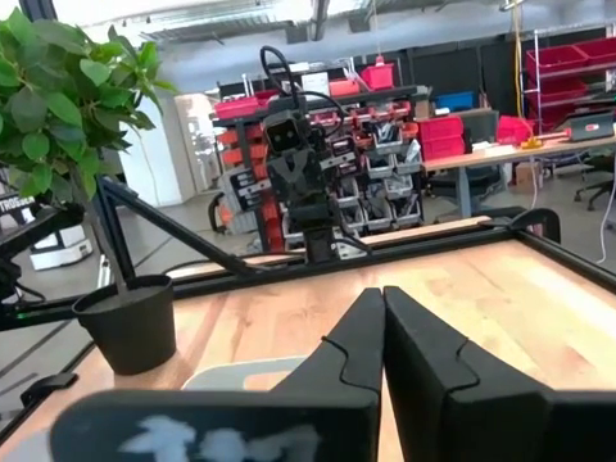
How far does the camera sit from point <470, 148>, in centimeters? Approximately 198.9 cm
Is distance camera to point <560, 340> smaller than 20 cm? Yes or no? No
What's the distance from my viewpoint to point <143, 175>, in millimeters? Approximately 4044 mm
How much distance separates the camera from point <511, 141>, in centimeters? Approximately 197.4 cm
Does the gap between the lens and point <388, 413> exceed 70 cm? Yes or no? No
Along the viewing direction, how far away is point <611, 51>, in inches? Approximately 113.0 in
